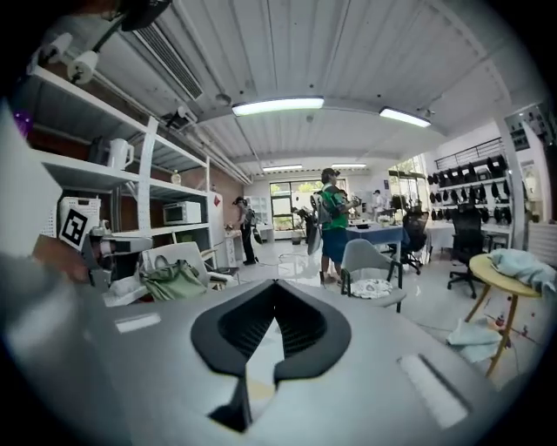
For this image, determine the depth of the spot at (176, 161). Roughly 54.2 in from the viewpoint.
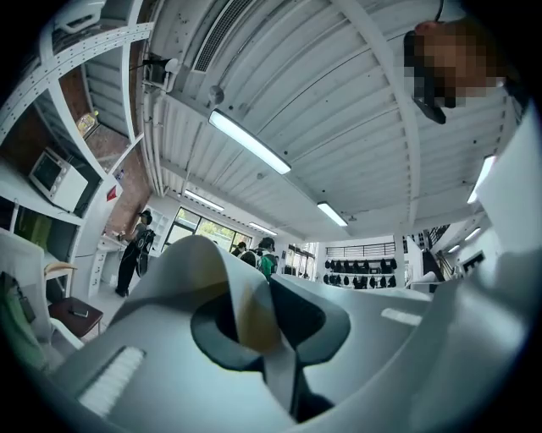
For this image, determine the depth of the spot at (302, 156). Roughly 72.8 in from the viewpoint.
